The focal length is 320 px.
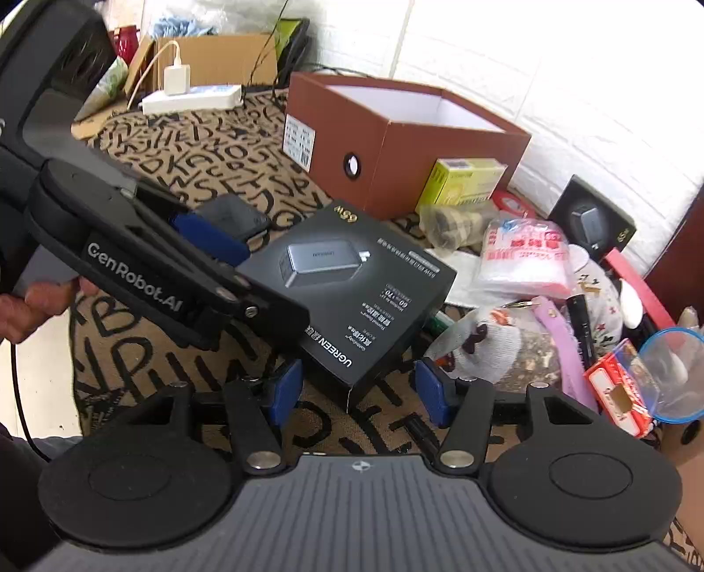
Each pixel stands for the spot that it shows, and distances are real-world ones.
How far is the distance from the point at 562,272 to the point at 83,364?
38.0 centimetres

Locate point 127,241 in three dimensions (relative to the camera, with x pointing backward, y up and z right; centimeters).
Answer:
(-7.6, 1.3, -6.7)

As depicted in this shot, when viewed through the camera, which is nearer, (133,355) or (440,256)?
(133,355)

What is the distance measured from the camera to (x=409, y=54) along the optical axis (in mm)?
588

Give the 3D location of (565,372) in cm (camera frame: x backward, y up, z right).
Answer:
(-17.4, -5.5, 12.9)

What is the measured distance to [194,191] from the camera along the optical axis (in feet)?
1.006

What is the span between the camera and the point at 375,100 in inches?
16.74

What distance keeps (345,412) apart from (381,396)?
0.027m

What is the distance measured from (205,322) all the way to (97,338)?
15.3cm

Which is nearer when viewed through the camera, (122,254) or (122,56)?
(122,254)

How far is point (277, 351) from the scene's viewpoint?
0.201m

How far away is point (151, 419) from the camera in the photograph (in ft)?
0.223

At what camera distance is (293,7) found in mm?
835

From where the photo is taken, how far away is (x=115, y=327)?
0.182 m

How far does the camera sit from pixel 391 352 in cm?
17.5

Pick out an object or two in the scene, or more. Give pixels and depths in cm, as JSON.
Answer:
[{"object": "white plush toy", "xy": [484, 348], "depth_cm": 16.3}, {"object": "white brick wall", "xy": [572, 66], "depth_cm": 34.8}]

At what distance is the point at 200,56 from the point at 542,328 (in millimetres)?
884
